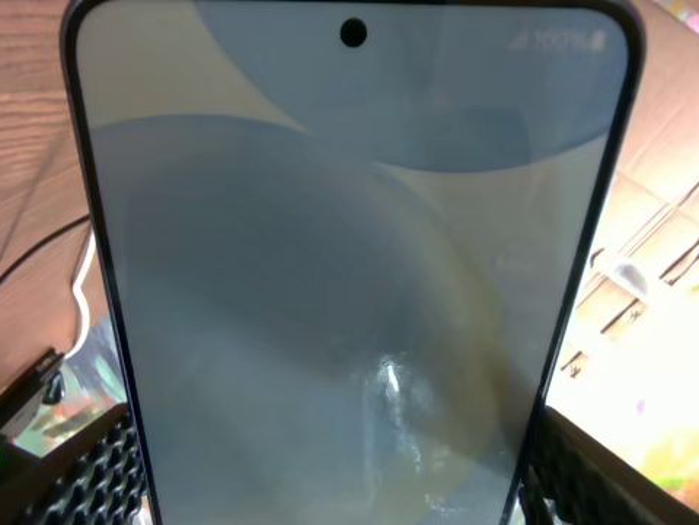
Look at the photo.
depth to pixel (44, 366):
54.7 centimeters
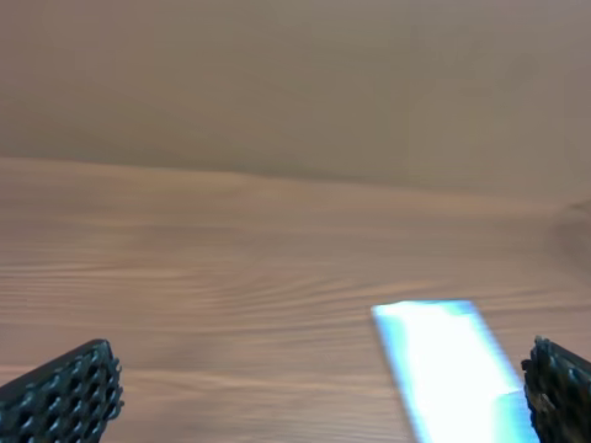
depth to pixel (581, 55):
53.8 centimeters
